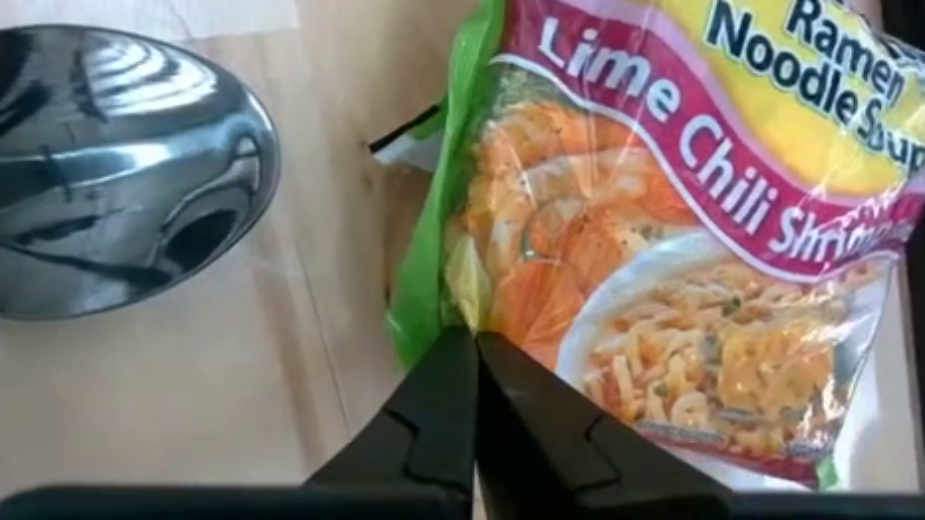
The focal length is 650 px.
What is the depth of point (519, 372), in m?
0.085
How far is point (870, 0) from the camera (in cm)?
22.0
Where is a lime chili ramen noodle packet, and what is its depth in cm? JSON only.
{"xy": [693, 203], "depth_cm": 11.5}
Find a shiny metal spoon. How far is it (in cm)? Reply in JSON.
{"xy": [40, 175], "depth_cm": 7.9}
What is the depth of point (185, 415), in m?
0.102
